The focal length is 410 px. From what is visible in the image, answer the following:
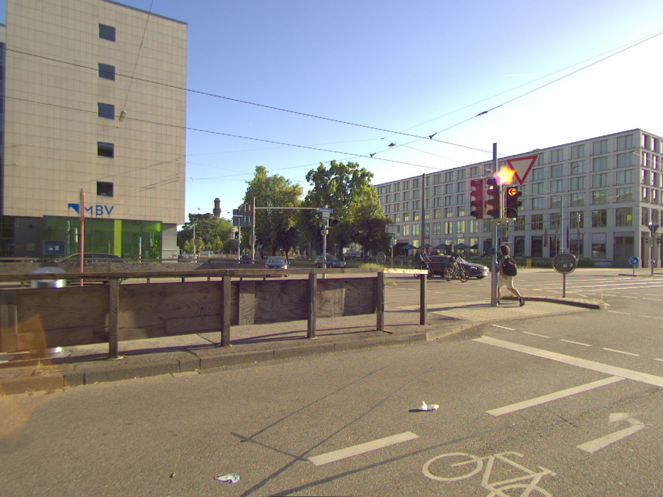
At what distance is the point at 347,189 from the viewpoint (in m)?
66.7

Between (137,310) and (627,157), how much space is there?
291ft

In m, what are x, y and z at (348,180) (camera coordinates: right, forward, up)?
(2.69, 67.61, 10.81)

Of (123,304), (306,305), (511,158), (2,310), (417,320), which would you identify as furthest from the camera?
(511,158)

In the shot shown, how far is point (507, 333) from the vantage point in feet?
25.4

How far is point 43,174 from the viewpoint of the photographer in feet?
106

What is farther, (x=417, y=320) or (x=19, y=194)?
(x=19, y=194)

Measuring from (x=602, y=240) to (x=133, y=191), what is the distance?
256ft

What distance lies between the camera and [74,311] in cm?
471

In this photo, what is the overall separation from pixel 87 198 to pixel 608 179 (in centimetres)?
8235

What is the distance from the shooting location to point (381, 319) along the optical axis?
8061 millimetres

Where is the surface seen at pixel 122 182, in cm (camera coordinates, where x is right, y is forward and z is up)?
(-1871, 3548, 568)

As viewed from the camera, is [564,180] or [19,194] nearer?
[19,194]

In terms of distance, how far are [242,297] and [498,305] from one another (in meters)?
7.87

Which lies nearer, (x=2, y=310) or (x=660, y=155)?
(x=2, y=310)

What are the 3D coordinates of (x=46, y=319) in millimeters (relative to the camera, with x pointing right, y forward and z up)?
(-3306, 4537, -790)

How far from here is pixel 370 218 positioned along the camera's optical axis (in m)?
60.3

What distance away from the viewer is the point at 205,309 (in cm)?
558

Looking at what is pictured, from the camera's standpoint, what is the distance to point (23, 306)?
14.5ft

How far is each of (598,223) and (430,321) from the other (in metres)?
83.6

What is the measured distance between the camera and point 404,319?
8.36 m

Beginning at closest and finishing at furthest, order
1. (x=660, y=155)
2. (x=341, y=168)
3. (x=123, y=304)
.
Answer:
(x=123, y=304), (x=341, y=168), (x=660, y=155)

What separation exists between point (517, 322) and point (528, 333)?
1.05 meters
